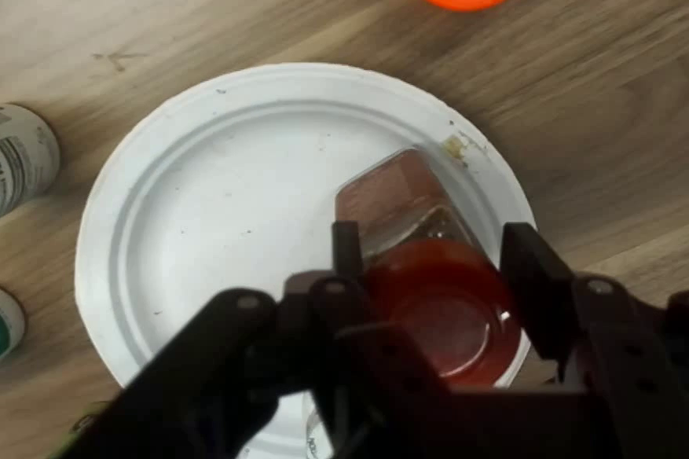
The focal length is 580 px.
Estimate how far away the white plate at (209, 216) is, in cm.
26.5
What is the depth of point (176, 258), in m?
0.29
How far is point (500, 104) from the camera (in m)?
0.26
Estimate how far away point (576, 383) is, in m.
0.11
